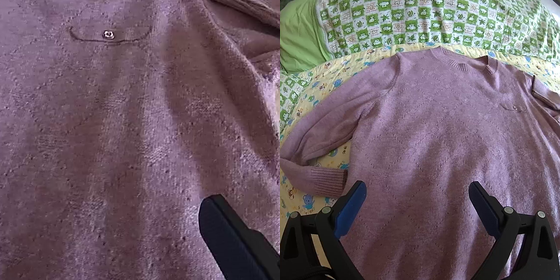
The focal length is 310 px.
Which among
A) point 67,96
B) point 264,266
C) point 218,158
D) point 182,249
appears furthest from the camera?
point 67,96

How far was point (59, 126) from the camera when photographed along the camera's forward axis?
0.205m

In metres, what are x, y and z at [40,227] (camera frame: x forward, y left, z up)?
(0.169, 0.057, -0.053)

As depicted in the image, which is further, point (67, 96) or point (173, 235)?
point (67, 96)

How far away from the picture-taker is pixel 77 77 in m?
0.229

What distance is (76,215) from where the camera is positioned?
175mm

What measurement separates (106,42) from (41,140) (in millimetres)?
105

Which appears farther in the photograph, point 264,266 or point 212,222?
point 212,222

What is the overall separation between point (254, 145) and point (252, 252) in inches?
4.97

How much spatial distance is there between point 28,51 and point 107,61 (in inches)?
2.71

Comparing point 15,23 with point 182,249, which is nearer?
point 182,249

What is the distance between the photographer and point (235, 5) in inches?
10.79

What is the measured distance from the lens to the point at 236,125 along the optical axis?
0.207 m

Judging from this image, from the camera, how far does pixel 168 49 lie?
24.6 centimetres

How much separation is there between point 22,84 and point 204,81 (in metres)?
0.141

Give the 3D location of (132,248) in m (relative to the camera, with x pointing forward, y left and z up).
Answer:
(0.166, 0.002, -0.061)

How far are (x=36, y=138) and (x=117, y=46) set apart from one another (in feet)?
0.343

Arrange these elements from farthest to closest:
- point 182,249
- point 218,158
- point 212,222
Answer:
1. point 218,158
2. point 182,249
3. point 212,222

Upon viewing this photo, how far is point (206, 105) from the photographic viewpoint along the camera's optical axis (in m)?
0.215

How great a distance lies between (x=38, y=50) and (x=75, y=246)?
0.165 metres

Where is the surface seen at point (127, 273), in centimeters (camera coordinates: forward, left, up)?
(15.8, 0.4, -7.4)

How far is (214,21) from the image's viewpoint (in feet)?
0.868

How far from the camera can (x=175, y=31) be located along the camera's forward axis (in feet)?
0.848
